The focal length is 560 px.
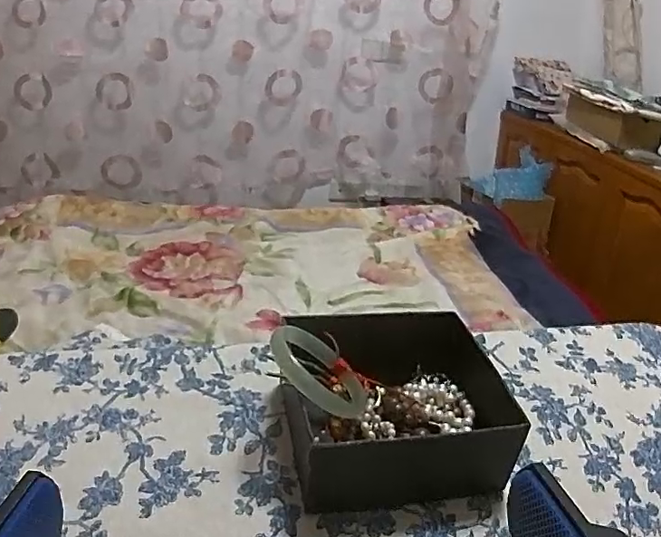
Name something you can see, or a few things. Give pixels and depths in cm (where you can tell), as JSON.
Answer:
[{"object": "green bangle", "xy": [319, 370]}, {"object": "black box", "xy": [405, 452], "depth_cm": 28.0}]

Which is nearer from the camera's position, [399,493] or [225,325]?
[399,493]

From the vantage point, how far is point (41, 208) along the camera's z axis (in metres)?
1.301

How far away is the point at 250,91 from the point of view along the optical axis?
205.8cm

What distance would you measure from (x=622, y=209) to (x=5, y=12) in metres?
2.282

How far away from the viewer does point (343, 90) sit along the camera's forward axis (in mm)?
2134

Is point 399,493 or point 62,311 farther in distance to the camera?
point 62,311

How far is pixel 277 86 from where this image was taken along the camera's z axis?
6.810 ft

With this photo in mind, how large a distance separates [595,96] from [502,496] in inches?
69.94

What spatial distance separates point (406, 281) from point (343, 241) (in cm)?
23.5

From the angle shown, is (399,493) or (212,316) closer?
(399,493)

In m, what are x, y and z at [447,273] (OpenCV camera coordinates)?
(0.272, 0.010, 1.274)

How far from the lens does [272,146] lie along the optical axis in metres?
2.168

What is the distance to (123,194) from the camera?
82.35 inches

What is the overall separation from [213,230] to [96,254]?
0.997 ft

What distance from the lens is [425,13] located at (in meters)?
2.047

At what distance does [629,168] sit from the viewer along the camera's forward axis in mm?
1602

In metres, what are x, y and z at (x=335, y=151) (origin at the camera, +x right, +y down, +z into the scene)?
(0.024, -0.474, 2.233)
